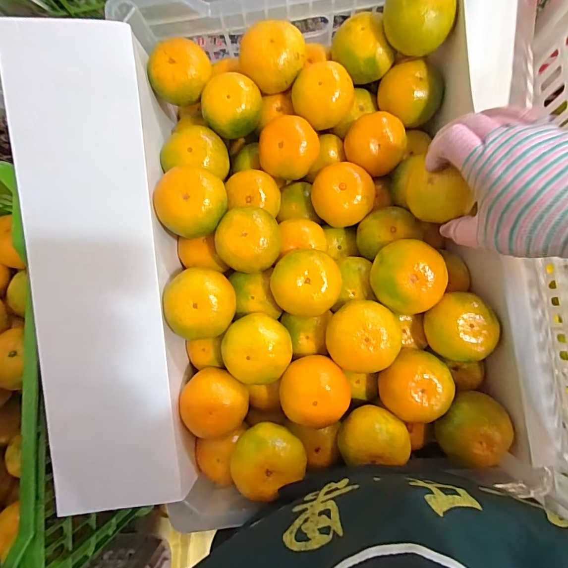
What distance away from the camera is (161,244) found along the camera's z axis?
35.3cm

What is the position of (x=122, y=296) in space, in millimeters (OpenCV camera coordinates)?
(-155, 12, 343)

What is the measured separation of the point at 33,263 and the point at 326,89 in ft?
1.083

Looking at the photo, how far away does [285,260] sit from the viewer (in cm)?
33.8

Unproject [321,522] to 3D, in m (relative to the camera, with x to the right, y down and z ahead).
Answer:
(0.022, 0.143, 0.213)

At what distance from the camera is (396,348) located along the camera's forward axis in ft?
1.082

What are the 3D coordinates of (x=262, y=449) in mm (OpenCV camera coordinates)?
(-19, 150, 322)

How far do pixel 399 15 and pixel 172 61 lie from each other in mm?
225

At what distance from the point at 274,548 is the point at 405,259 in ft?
0.780

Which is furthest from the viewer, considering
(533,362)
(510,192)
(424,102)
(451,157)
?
(424,102)

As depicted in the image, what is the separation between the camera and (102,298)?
342 mm

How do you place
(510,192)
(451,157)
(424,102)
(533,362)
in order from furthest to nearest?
(424,102)
(533,362)
(451,157)
(510,192)

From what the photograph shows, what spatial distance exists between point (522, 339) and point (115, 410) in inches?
15.19

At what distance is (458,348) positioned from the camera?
12.92 inches

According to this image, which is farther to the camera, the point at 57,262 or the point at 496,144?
the point at 57,262

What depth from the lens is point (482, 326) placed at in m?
0.325

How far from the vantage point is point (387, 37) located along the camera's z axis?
0.357 meters

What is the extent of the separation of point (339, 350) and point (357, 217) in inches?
5.56

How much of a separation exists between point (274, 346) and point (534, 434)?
0.243 metres

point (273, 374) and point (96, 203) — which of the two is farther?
point (96, 203)

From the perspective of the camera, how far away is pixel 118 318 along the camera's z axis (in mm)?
344

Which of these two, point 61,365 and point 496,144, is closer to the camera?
point 496,144

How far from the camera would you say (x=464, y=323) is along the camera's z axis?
1.073 feet
